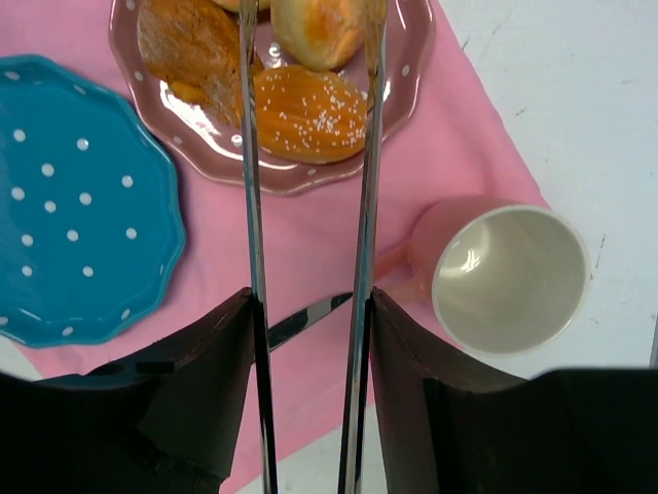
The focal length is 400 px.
**Question:** Suppose the robot is aiming for the mug but is positioned above the orange pastry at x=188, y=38 by mistake. To fix this, should it move left or right?
**Answer:** right

**Question:** Scanning the photo from top to bottom, which of the orange pastry or the mug would you reach first?
**Answer:** the orange pastry

**Question:** If a banner gradually covered the image from the top down, which of the mug or the orange pastry would be hidden first?
**Answer:** the orange pastry

**Question:** Someone sees this photo directly on a screen. Which half, right or left, should they look at to find the mug?
**Answer:** right

**Question:** When the gripper slides sideways to push the orange pastry, which side of the gripper trails, left or right, from the camera's view?
**Answer:** right

